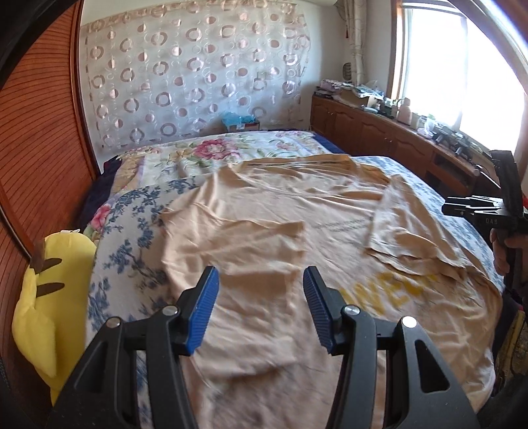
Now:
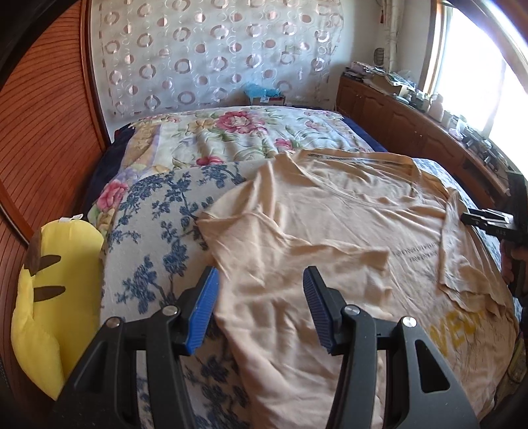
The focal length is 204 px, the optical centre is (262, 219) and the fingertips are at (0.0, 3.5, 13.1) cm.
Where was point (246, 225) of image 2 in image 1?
[189, 210]
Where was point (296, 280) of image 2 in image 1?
[222, 244]
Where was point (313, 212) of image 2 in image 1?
[244, 203]
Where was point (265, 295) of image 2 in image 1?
[197, 252]
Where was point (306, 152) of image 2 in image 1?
[247, 162]
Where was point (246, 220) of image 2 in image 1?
[189, 207]
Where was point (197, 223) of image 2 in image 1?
[161, 216]
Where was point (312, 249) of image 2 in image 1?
[235, 224]
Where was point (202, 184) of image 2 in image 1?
[168, 193]
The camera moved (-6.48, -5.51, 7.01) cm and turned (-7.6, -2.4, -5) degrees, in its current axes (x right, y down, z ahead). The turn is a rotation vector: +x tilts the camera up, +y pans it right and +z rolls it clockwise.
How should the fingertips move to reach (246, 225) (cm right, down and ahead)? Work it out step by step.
Same point in image 1: (189, 210)
Lens distortion: small
Without the rotation = (189, 210) rotated by (7.6, 2.4, 5) degrees = (200, 177)
Parallax in y = 177 - 225 = -48 px
Pixels from centre = 177 - 219 = -42 px
Depth = (focal length · move down - pixels from centre · move ahead) / parallax = (204 · (-5.51) - (-42) · 7.01) / (-48) = (-1124.04 - (-294.42)) / (-48) = -829.62 / (-48) = 17.3 cm
Right of the camera = (x - centre x) · depth / focal length = (246 - 262) · 17.3 / 204 = -1.4 cm
Down from the camera = (y - centre y) · depth / focal length = (225 - 219) · 17.3 / 204 = 0.5 cm
Offset = (right, down, depth) - fingertips = (-1.4, 0.5, 17.3) - (0.0, 3.5, 13.1) = (-1.4, -3.0, 4.2) cm
If I closed now, would that point be between the fingertips? no
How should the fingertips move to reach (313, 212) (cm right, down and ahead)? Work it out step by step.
Same point in image 1: (244, 203)
Lens distortion: small
Without the rotation = (244, 203) rotated by (7.6, 2.4, 5) degrees = (255, 174)
Parallax in x = 255 - 313 = -58 px
Pixels from centre = 255 - 262 = -7 px
Depth = (focal length · move right - pixels from centre · move ahead) / parallax = (204 · (-6.48) - (-7) · 7.01) / (-58) = (-1321.92 - (-49.07)) / (-58) = -1272.85 / (-58) = 21.9 cm
Right of the camera ≈ 5.7 cm
Down from the camera ≈ -0.7 cm
Offset = (right, down, depth) - fingertips = (5.7, -0.7, 21.9) - (0.0, 3.5, 13.1) = (5.7, -4.2, 8.8) cm
If I closed now, would that point be between the fingertips? no
